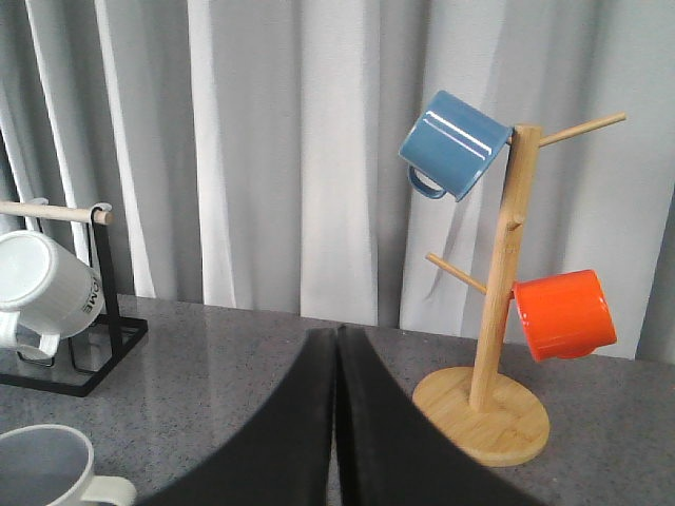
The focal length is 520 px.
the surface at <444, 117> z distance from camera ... 0.413m
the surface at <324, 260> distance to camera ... 0.664m
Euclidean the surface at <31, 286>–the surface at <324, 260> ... 0.326m
